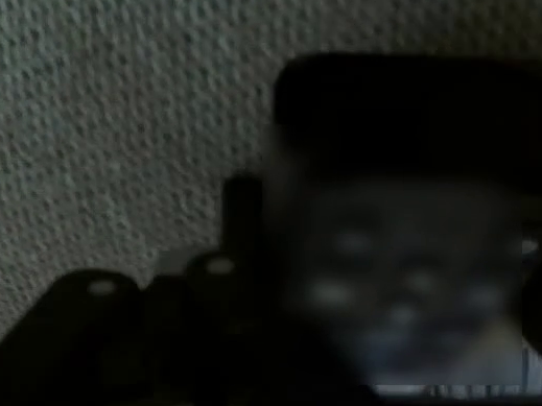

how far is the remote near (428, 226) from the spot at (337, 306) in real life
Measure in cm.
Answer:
Straight-line distance, the spot at (337, 306) to the remote near (428, 226): 2.3 centimeters.
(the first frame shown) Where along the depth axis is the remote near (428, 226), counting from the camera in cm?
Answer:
The camera is separated from the remote near (428, 226) by 13.2 centimeters.
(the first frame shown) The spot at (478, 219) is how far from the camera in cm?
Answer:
The distance between the lens and the spot at (478, 219) is 13.2 centimeters.
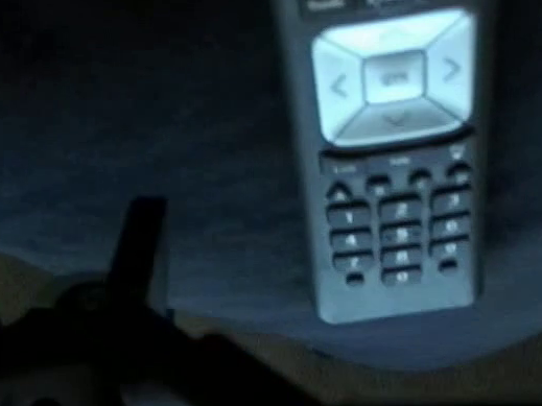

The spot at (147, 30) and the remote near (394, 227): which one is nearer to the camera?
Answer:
Between the spot at (147, 30) and the remote near (394, 227), the one more in the foreground is the spot at (147, 30).
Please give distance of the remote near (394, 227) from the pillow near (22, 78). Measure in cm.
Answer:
The distance of the remote near (394, 227) from the pillow near (22, 78) is about 10.2 centimeters.
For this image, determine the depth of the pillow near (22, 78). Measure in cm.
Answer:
From the viewpoint of this photo, the pillow near (22, 78) is 18.7 centimeters away.
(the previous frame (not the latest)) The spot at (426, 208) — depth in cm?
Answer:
The range from the camera to the spot at (426, 208) is 13.0 centimeters.
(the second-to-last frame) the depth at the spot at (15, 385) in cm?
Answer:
The spot at (15, 385) lies at roughly 9.5 centimeters from the camera.
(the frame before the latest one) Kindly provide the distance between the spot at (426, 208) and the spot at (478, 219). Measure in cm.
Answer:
The distance of the spot at (426, 208) from the spot at (478, 219) is about 0.9 centimeters.
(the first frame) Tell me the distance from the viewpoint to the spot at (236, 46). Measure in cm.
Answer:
Relative to the camera, the spot at (236, 46) sits at a depth of 14.3 centimeters.
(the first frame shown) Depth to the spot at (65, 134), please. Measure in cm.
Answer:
The range from the camera to the spot at (65, 134) is 15.4 centimeters.
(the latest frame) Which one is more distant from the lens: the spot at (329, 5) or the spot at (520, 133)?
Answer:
Out of the spot at (329, 5) and the spot at (520, 133), the one further from the camera is the spot at (520, 133).
